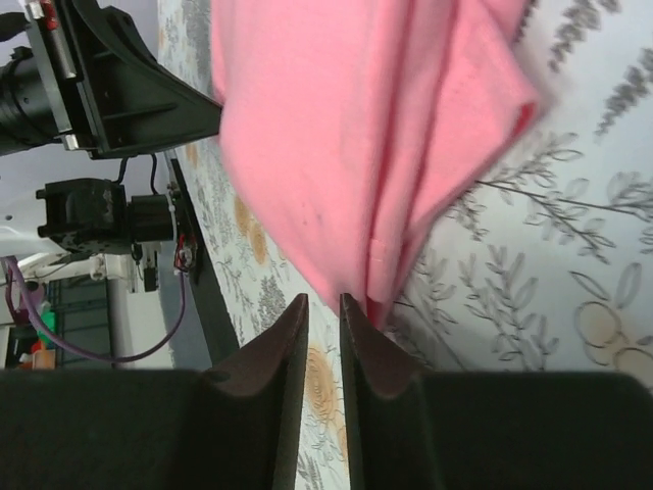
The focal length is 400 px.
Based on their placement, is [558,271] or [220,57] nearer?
[558,271]

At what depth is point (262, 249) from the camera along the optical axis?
26.8cm

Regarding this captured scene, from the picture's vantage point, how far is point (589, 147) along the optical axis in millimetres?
82

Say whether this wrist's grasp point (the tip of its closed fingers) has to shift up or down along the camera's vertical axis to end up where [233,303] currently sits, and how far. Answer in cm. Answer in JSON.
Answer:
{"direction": "down", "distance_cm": 2.8}

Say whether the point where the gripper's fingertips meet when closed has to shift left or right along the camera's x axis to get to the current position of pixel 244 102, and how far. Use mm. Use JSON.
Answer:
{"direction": "left", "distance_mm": 37}

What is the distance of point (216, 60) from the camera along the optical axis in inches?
10.17

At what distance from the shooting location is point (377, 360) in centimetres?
8.4

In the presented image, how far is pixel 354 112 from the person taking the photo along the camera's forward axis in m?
0.115

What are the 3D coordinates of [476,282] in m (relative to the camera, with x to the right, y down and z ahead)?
(0.042, 0.009, 0.111)

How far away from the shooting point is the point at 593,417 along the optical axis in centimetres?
3.1

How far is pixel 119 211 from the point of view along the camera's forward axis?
1.540ft

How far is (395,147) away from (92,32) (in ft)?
0.805

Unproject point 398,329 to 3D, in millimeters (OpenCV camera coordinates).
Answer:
(26, 29, 145)

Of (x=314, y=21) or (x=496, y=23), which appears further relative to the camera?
(x=314, y=21)

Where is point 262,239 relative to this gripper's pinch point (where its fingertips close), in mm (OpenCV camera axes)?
(-41, -26, 117)

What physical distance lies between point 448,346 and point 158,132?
23.3 centimetres

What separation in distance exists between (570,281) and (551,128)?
0.034 m

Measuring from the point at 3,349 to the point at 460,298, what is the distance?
10.326 feet

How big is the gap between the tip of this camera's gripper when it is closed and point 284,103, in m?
0.078

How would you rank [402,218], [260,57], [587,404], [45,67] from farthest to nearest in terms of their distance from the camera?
[45,67]
[260,57]
[402,218]
[587,404]

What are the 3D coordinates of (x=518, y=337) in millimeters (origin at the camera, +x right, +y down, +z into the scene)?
(49, 22, 101)

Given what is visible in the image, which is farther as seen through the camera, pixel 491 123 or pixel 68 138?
pixel 68 138

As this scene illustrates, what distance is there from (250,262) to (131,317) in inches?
110.12

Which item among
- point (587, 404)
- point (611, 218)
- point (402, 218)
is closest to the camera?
point (587, 404)

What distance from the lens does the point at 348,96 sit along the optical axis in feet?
0.392

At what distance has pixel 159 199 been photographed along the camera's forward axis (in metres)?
0.504
